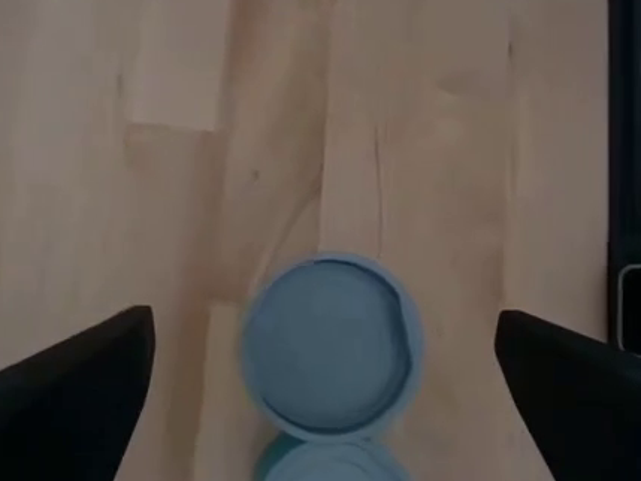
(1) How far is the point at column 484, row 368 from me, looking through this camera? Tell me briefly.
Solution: Somewhere near 23.7 cm.
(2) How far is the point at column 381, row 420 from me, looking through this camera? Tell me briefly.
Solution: Somewhere near 17.0 cm.
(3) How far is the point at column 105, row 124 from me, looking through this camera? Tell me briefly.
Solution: Somewhere near 21.9 cm.
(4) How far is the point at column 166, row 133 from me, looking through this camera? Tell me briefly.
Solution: Somewhere near 22.4 cm.
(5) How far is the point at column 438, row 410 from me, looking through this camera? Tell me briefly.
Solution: Somewhere near 22.9 cm.
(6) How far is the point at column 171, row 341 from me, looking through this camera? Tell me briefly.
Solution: Somewhere near 21.0 cm.
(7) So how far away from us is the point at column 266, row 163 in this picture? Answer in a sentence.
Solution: It's 23.1 cm away.
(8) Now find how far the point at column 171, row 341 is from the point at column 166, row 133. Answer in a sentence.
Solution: My estimate is 9.6 cm.
